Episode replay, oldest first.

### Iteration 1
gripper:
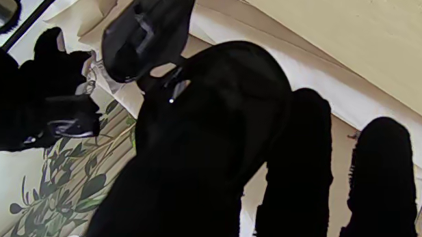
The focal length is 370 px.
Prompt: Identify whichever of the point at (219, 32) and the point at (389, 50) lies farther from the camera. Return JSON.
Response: {"value": "point at (219, 32)"}

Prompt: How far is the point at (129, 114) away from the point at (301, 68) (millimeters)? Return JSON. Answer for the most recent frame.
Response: {"value_mm": 333}


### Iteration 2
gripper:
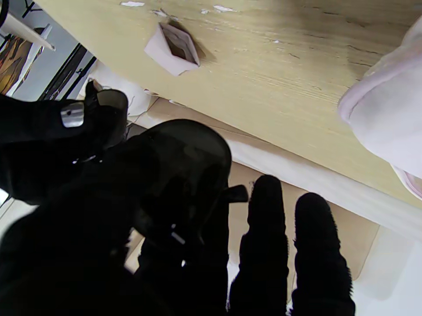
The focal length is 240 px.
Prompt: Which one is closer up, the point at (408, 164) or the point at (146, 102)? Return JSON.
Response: {"value": "point at (408, 164)"}

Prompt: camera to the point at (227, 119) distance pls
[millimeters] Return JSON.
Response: {"value_mm": 629}

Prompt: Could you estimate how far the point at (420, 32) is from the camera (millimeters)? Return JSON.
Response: {"value_mm": 136}


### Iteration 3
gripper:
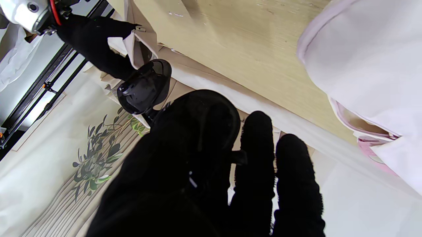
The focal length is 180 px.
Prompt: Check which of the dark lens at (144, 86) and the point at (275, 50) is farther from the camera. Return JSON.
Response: {"value": "point at (275, 50)"}

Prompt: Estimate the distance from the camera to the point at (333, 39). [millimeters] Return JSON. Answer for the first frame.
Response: {"value_mm": 545}

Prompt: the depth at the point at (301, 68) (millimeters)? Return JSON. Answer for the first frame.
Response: {"value_mm": 625}

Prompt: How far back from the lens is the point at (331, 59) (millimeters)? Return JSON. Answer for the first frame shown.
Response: {"value_mm": 607}

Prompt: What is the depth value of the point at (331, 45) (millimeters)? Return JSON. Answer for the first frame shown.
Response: {"value_mm": 572}

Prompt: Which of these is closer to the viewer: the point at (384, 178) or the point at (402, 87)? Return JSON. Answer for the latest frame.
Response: {"value": "point at (402, 87)"}

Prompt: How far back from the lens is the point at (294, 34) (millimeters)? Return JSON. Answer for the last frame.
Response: {"value_mm": 270}

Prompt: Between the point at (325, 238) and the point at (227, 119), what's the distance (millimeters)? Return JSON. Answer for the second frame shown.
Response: {"value_mm": 542}

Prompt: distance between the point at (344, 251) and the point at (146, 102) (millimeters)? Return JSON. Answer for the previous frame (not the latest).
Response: {"value_mm": 816}

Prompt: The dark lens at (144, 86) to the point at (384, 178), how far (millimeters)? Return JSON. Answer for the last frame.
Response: {"value_mm": 526}

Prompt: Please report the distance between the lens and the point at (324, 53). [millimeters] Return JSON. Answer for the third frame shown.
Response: {"value_mm": 158}

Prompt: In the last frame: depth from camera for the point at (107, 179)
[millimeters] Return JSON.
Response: {"value_mm": 576}

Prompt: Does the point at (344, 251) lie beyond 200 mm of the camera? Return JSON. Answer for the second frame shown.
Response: {"value": true}

